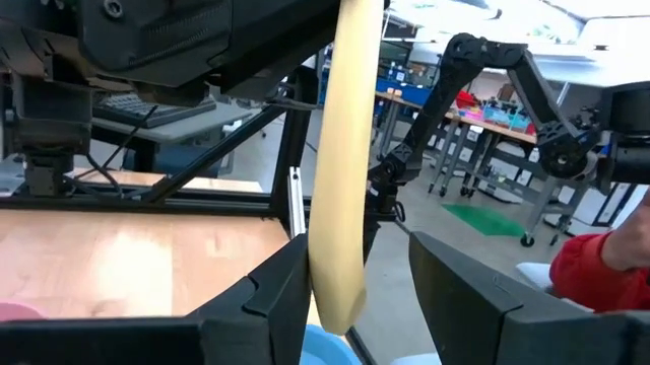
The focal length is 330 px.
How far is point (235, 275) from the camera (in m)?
0.454
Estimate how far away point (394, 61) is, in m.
5.358
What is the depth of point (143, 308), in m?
0.361
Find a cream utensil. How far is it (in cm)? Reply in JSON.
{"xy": [340, 183], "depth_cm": 8.8}
